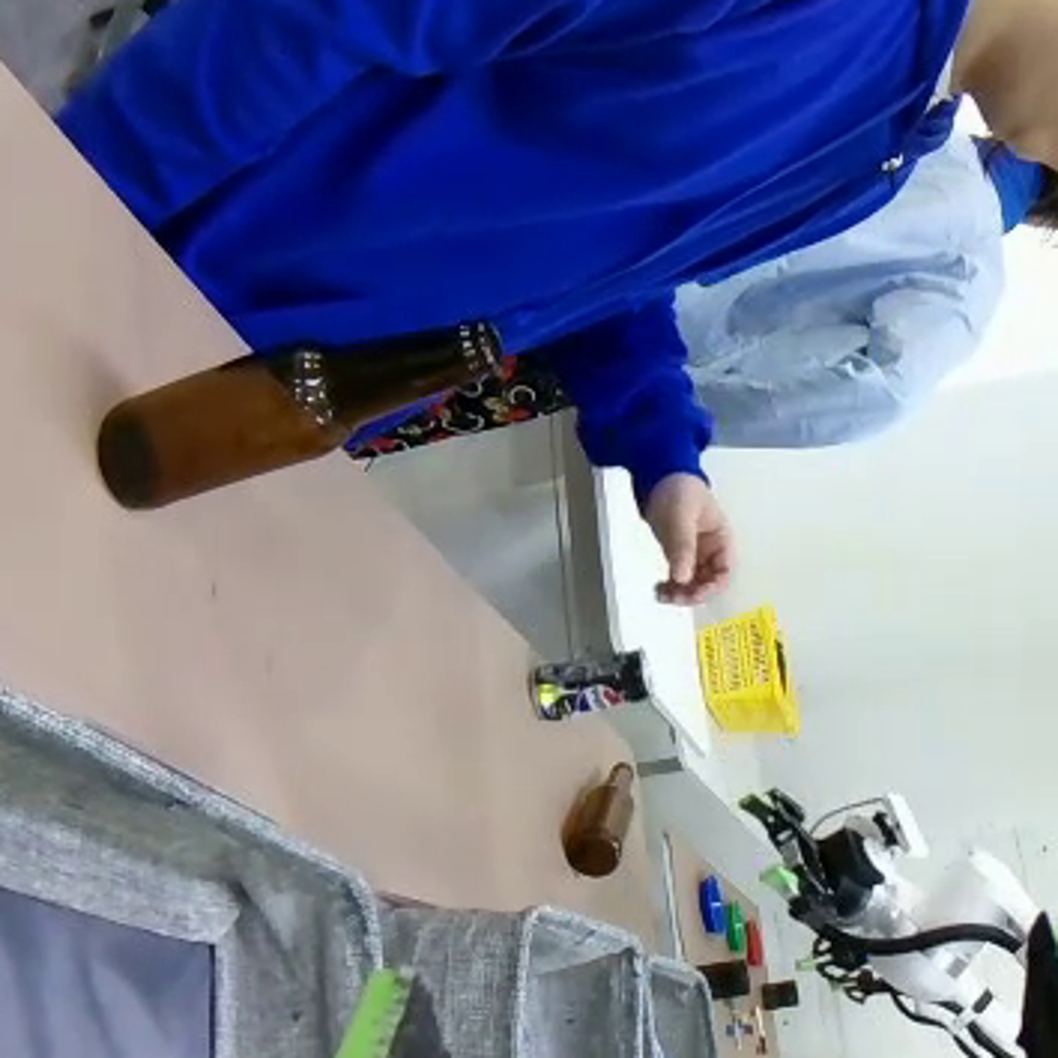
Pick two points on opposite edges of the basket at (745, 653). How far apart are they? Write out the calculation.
True size: about 27.7 cm
Edges: (734, 619), (758, 733)
Size in the image = sqrt((758 - 734)^2 + (733 - 619)^2) = 116 px
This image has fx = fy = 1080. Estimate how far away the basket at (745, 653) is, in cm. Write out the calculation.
Depth = focal length * true size / size in the image = 1080 * 27.7 / 116 = 257.9 cm
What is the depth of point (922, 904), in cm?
117.1
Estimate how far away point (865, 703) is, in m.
4.060
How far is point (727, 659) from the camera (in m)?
2.459
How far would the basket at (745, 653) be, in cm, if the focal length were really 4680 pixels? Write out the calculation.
Depth = focal length * true size / size in the image = 4680 * 27.7 / 116 = 1117.6 cm
